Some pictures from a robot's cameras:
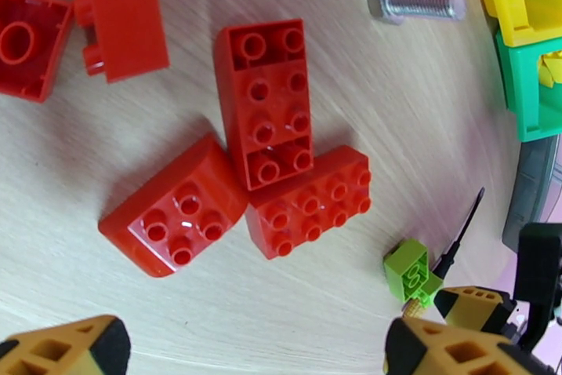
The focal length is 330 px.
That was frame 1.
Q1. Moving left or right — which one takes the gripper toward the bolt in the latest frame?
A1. Right.

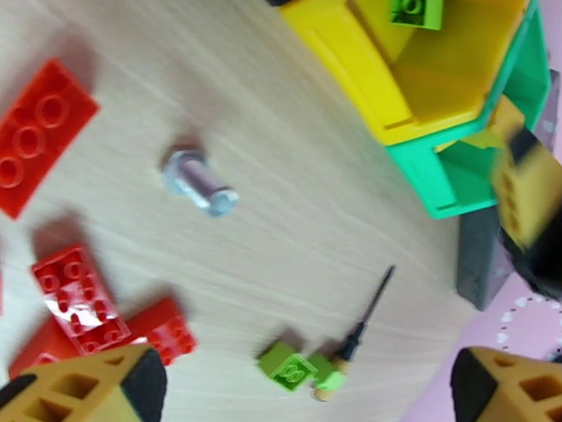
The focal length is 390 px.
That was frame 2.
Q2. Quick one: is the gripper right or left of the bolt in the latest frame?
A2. Right.

